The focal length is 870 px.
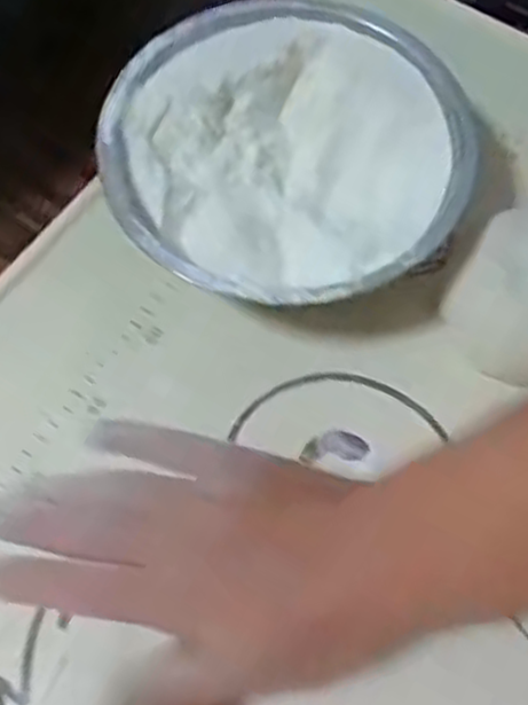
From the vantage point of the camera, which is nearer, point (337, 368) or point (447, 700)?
point (447, 700)

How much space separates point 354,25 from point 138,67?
0.111 metres

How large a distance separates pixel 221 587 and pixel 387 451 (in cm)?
10.9

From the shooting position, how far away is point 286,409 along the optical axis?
0.402m

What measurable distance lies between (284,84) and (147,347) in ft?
0.483

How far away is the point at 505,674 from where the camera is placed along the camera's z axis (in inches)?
14.02

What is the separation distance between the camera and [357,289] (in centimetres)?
36.8

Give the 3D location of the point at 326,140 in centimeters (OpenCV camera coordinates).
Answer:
(3.1, -10.5, 42.6)

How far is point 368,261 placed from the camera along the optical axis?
1.280 ft

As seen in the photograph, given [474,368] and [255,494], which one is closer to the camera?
[255,494]

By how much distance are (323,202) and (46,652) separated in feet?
0.765

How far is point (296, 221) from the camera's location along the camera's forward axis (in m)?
0.410

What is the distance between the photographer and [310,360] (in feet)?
1.371

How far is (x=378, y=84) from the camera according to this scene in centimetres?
42.5

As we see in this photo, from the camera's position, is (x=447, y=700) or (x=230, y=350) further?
(x=230, y=350)

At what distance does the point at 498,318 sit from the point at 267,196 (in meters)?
0.124

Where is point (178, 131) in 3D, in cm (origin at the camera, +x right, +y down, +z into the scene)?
(-4.1, -10.6, 41.3)

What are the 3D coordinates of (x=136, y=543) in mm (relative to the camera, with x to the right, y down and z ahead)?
(-47, 71, 324)

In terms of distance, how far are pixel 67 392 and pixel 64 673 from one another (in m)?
0.123

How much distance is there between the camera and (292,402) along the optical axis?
1.322 ft

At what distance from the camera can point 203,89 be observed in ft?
1.362
